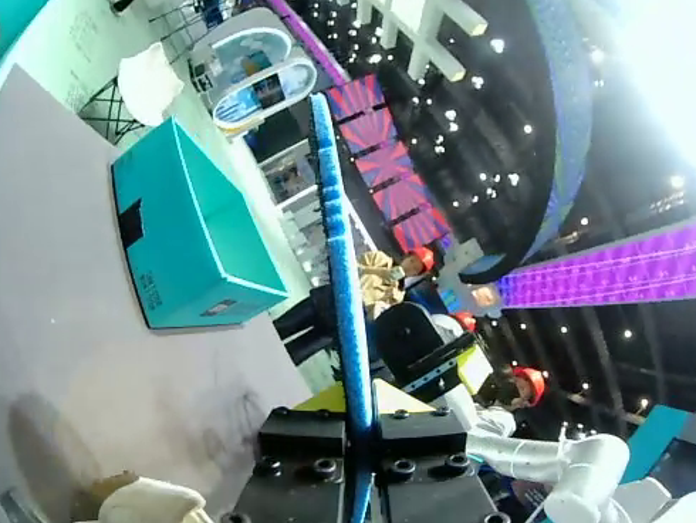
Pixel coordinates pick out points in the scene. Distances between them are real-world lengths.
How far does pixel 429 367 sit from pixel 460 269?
7.020 m

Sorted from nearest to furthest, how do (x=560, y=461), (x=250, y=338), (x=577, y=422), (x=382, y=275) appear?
1. (x=560, y=461)
2. (x=250, y=338)
3. (x=382, y=275)
4. (x=577, y=422)

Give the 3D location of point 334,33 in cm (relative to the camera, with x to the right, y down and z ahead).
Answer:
(-56.8, -649.6, 677.7)

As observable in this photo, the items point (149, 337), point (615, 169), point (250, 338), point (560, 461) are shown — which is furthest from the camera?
point (615, 169)

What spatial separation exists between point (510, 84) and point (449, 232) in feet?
12.751

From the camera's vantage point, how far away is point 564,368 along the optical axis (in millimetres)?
5397

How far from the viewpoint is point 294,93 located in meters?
5.518

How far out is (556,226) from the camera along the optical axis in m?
4.386

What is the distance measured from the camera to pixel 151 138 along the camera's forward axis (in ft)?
1.253

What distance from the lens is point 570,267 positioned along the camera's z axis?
4369mm

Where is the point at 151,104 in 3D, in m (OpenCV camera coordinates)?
(-1.380, -1.076, 1.532)

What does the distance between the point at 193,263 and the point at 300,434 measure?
336mm

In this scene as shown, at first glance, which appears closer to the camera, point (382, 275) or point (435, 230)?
point (382, 275)

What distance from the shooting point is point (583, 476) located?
0.925 ft

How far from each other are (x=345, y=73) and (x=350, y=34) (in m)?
1.233

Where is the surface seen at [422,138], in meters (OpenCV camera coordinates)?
(1.773, -3.042, 6.809)

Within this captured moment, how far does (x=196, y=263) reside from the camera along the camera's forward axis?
35.0cm

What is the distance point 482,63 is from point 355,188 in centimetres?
403.0

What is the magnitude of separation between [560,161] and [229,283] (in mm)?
4795

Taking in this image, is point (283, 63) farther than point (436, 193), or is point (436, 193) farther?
point (436, 193)

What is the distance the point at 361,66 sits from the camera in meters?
6.879

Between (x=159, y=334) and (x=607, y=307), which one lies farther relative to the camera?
(x=607, y=307)

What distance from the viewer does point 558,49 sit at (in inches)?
97.55
